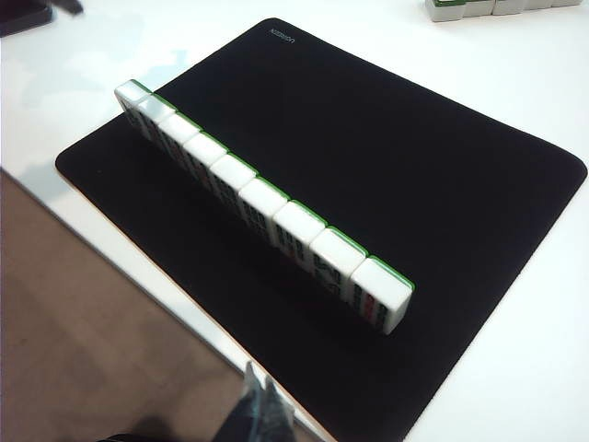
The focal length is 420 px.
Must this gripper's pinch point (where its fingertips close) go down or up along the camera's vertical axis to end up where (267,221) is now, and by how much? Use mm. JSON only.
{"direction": "up", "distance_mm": 36}

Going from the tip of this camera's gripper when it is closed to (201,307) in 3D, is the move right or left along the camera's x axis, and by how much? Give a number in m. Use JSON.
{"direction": "left", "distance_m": 0.060}

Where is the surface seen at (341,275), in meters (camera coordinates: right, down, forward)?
(0.025, 0.034, 0.253)

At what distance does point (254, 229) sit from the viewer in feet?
1.03

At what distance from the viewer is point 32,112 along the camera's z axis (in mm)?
424

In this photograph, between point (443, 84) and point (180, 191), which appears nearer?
point (180, 191)

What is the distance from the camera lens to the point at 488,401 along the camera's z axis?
0.25 m

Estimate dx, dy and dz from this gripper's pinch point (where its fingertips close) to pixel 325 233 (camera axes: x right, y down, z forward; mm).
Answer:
(25, -28, 168)

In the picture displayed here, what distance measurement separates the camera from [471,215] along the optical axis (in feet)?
1.04

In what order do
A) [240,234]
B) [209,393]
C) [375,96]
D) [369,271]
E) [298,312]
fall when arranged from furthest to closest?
[209,393] > [375,96] > [240,234] > [298,312] > [369,271]

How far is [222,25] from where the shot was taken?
0.49 meters

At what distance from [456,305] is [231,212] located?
0.584ft

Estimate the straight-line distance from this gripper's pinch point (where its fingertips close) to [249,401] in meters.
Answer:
0.009

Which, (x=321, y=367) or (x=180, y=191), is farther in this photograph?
(x=180, y=191)

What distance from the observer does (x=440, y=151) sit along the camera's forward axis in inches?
13.89

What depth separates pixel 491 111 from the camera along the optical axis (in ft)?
1.25

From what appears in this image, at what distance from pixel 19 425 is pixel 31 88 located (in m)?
0.83

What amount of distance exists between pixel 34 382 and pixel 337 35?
1.01 m

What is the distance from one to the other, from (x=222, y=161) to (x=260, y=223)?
0.179 feet

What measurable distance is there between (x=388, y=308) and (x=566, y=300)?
0.433ft

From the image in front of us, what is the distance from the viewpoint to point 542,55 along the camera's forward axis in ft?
1.37

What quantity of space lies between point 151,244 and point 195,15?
32.1 centimetres

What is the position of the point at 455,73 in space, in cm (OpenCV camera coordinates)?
(15.2, -14.4, 41.3)

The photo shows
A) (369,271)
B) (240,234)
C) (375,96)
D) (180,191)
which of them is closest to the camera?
(369,271)

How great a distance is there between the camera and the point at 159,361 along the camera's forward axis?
0.97 m

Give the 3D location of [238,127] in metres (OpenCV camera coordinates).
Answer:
(-0.056, -0.085, 0.385)

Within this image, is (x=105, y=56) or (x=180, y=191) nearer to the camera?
(x=180, y=191)
